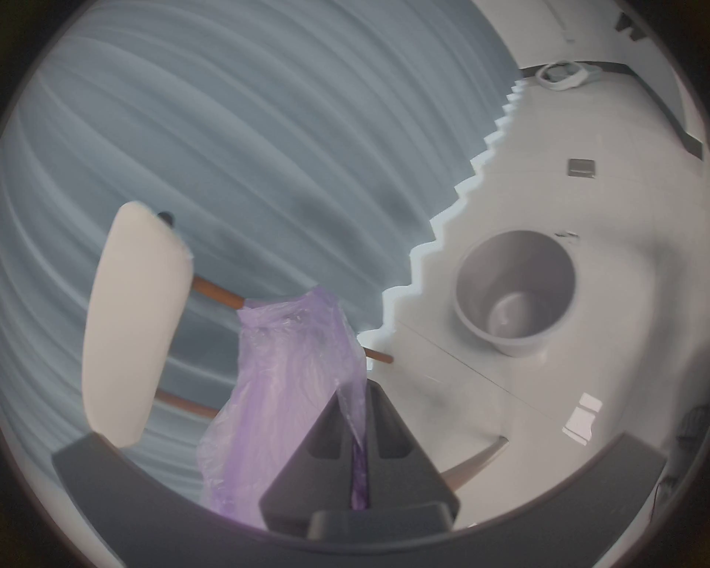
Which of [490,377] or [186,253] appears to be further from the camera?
[490,377]

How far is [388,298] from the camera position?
789 mm

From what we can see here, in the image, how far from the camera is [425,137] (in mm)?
554

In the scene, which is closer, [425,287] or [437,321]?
[437,321]

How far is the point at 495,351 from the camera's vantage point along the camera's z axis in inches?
16.41

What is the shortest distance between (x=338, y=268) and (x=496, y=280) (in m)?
0.47

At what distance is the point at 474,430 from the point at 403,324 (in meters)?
0.42

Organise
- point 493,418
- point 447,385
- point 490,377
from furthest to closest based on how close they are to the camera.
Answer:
point 447,385, point 490,377, point 493,418

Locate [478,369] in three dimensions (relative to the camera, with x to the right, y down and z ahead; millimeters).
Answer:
(328, 222, 425)

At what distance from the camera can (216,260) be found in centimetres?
45.1

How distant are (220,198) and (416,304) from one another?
0.70 meters

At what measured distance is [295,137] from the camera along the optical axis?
0.46 meters

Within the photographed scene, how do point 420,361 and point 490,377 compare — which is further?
point 420,361

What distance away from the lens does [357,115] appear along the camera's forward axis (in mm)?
501

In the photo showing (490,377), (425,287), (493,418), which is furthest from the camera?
(425,287)

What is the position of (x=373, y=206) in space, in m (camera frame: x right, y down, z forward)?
(0.068, -0.276, 0.641)

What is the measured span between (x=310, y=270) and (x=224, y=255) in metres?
0.24

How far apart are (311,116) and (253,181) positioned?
250mm

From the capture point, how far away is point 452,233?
28.27 inches

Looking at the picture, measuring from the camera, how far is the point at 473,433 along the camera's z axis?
34.5 centimetres

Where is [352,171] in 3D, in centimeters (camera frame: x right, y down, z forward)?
(-0.7, -36.6, 56.0)

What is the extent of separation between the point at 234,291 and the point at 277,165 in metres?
0.35

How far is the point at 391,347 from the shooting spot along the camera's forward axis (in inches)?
26.50
